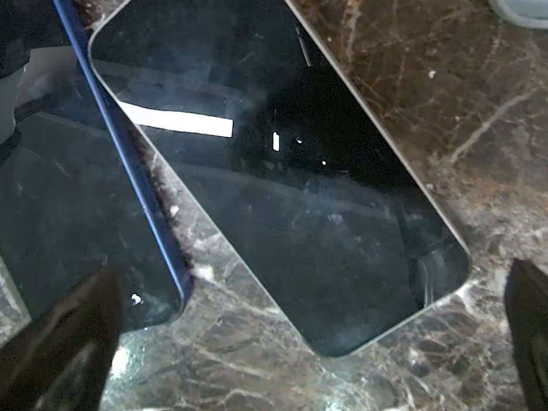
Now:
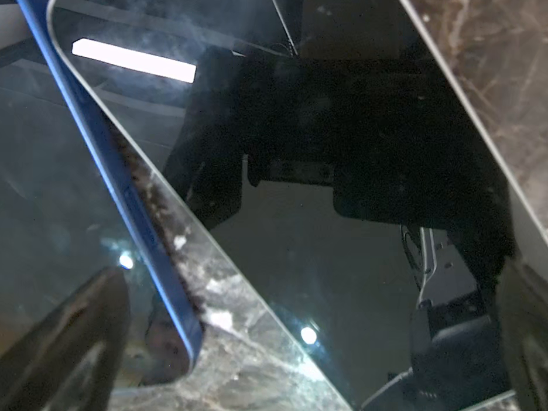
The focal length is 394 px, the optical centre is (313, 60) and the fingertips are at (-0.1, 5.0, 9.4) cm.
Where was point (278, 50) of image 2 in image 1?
[233, 63]
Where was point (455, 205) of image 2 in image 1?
[359, 167]
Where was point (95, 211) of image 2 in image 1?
[115, 182]
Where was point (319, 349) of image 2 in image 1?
[280, 293]
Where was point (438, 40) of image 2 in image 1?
[338, 53]
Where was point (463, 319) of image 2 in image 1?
[377, 257]
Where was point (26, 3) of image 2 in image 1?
[75, 41]
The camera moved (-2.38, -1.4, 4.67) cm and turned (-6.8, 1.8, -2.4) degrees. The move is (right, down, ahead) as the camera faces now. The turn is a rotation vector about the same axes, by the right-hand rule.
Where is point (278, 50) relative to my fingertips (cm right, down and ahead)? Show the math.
Same point in image 1: (233, 63)
Lens distortion: small
With the camera's turn undone = (233, 63) rotated by (6.8, -1.8, 2.4) degrees = (220, 12)
Parallax in x = 220 - 278 = -58 px
Pixels from centre = 220 - 313 = -93 px
Depth = (focal length * move right - pixels from centre * move ahead) / parallax = (394 * (-2.38) - (-93) * 4.67) / (-58) = (-937.72 - (-434.31)) / (-58) = -503.41 / (-58) = 8.7 cm
Right of the camera = (x - centre x) * depth / focal length = (278 - 313) * 8.7 / 394 = -0.8 cm
Down from the camera = (y - centre y) * depth / focal length = (50 - 60) * 8.7 / 394 = -0.2 cm
Offset = (right, down, depth) - fingertips = (-0.8, -0.2, 8.7) - (-0.1, 5.0, 9.4) = (-0.7, -5.2, -0.7) cm
If I closed now, would that point be between the fingertips? no
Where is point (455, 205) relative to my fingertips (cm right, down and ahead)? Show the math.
Same point in image 1: (359, 167)
Lens distortion: small
With the camera's turn undone = (359, 167) rotated by (6.8, -1.8, 2.4) degrees = (342, 119)
Parallax in x = 342 - 455 = -113 px
Pixels from centre = 342 - 313 = 29 px
Depth = (focal length * move right - pixels from centre * move ahead) / parallax = (394 * (-2.38) - 29 * 4.67) / (-113) = (-937.72 - 135.43) / (-113) = -1073.15 / (-113) = 9.5 cm
Right of the camera ≈ 3.4 cm
Down from the camera ≈ 3.3 cm
Offset = (right, down, depth) - fingertips = (3.4, 3.3, 9.5) - (-0.1, 5.0, 9.4) = (3.5, -1.7, 0.1) cm
If I closed now, would that point be between the fingertips? maybe
